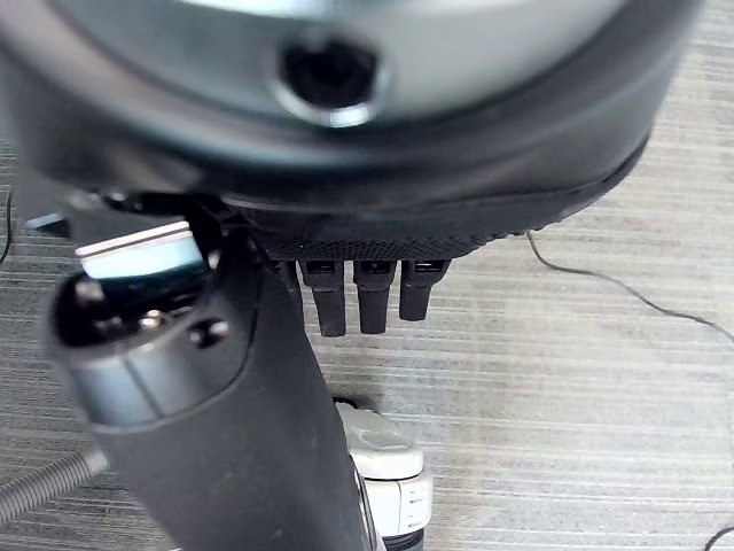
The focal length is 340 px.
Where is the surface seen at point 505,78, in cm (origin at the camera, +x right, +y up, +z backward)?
(2.0, 3.1, -5.1)

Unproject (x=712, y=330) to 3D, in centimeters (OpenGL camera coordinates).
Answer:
(57.3, -7.0, -56.8)

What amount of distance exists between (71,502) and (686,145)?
4.119ft

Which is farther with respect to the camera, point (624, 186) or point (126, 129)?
point (624, 186)

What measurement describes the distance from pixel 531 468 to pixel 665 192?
0.524 m

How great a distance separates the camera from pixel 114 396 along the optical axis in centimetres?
4.3

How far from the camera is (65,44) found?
1.62 inches

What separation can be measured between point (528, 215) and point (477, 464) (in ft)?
1.959

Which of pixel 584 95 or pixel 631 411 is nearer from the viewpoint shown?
pixel 584 95

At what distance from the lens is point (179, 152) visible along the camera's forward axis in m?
0.051

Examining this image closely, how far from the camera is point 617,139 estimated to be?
0.211ft

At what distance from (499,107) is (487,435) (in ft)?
2.003

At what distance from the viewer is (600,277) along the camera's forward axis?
0.591m

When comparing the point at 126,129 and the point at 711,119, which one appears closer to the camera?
the point at 126,129

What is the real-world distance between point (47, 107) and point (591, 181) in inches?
3.59

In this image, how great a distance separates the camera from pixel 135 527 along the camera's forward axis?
59.4cm

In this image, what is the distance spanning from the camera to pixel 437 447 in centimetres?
57.4

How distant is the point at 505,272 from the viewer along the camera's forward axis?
1.968 feet

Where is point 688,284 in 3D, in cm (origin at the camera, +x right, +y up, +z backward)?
(54.1, 0.6, -58.0)

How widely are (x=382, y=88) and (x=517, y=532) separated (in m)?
0.694

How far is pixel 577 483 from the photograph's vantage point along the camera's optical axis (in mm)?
554
